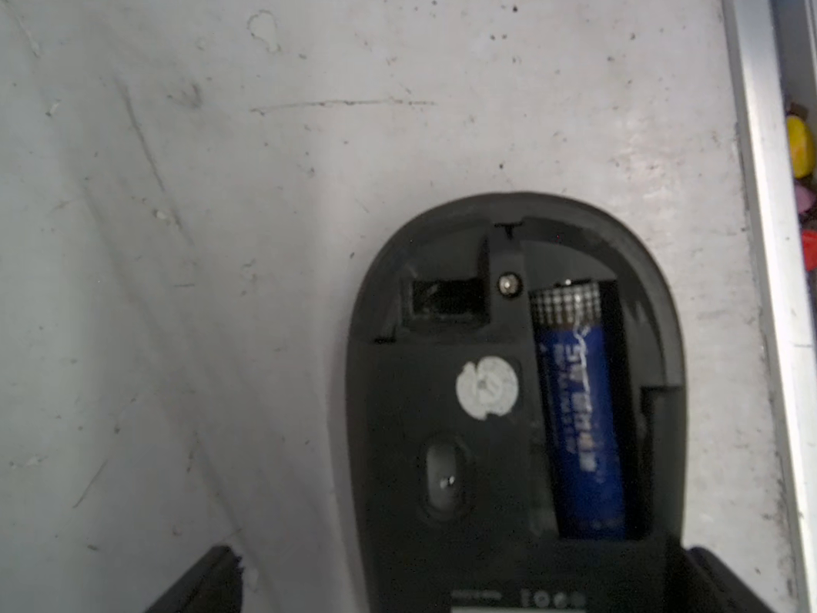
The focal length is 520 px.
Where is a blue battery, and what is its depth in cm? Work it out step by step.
Pixel: (567, 306)
Edges: (546, 417), (612, 409)
Span in pixels = √((612 - 546)² + (417 - 409)²) = 66 px
True span ≈ 1.2 cm
Depth = focal length × true span / span in pixels = 520 × 1.2 / 66 = 9.5 cm
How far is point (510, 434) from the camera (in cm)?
8.9
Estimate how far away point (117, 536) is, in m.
0.118
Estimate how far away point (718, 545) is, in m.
0.116
